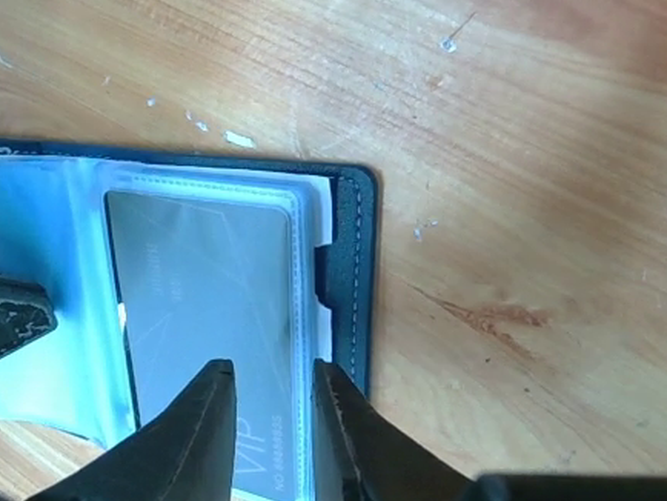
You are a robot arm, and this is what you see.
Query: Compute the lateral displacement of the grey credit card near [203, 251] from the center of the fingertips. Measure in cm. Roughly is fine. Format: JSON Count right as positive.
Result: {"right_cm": -1}
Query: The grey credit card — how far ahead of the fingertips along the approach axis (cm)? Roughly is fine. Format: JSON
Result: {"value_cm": 4}
